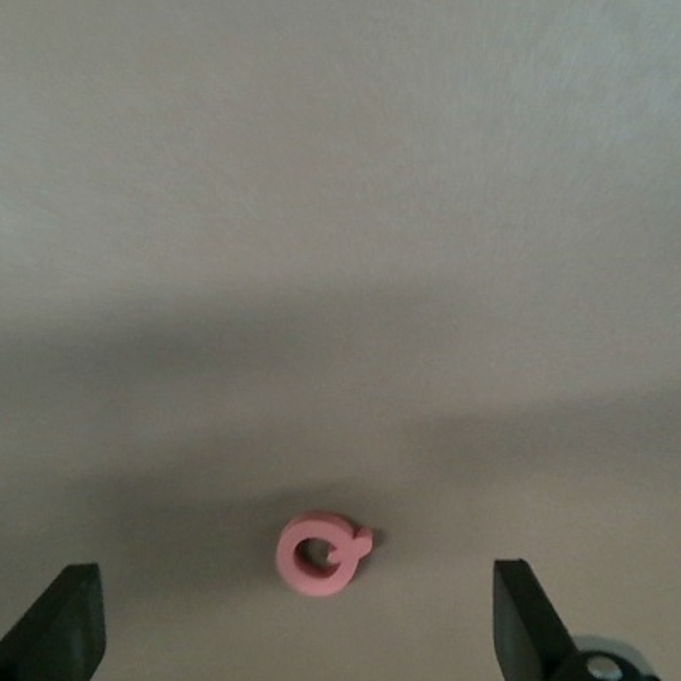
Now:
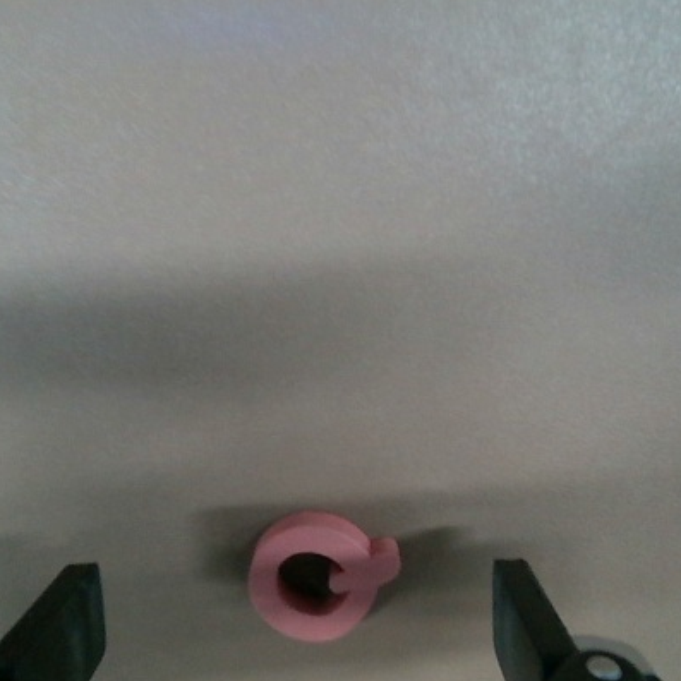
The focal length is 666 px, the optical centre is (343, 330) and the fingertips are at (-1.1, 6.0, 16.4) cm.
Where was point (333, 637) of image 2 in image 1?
[331, 592]
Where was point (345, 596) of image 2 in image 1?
[339, 565]
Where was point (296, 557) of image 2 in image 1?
[306, 540]
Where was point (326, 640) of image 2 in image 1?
[327, 594]
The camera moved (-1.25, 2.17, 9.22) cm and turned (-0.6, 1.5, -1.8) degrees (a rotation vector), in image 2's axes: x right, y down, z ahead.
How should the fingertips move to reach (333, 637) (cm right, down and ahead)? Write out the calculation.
Match in image 1: (331, 592)
Lens distortion: small
Without the rotation = (331, 592) rotated by (0.6, -1.5, 1.8) degrees = (306, 583)
Parallax in y = 583 - 637 = -54 px
Pixels from centre = 583 - 330 = 253 px
Depth = (focal length · move down - pixels from centre · move ahead) / parallax = (666 · 2.17 - 253 · 9.22) / (-54) = (1445.22 - 2332.66) / (-54) = -887.44 / (-54) = 16.4 cm
Right of the camera = (x - centre x) · depth / focal length = (333 - 343) · 16.4 / 666 = -0.2 cm
Down from the camera = (y - centre y) · depth / focal length = (637 - 330) · 16.4 / 666 = 7.6 cm
From the fingertips = (right, down, depth) - fingertips = (-0.2, 7.6, 16.4) - (-1.1, 6.0, 16.4) = (0.9, 1.6, 0.0) cm
Between the fingers? maybe
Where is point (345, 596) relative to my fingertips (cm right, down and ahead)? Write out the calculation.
Match in image 1: (339, 565)
Lens distortion: small
Without the rotation = (339, 565) rotated by (0.6, -1.5, 1.8) degrees = (314, 557)
Parallax in y = 557 - 596 = -39 px
Pixels from centre = 557 - 330 = 227 px
Depth = (focal length · move down - pixels from centre · move ahead) / parallax = (666 · 2.17 - 227 · 9.22) / (-39) = (1445.22 - 2092.94) / (-39) = -647.72 / (-39) = 16.6 cm
Right of the camera = (x - centre x) · depth / focal length = (345 - 343) · 16.6 / 666 = 0.0 cm
Down from the camera = (y - centre y) · depth / focal length = (596 - 330) · 16.6 / 666 = 6.6 cm
From the fingertips = (right, down, depth) - fingertips = (0.0, 6.6, 16.6) - (-1.1, 6.0, 16.4) = (1.1, 0.6, 0.2) cm
Between the fingers? yes
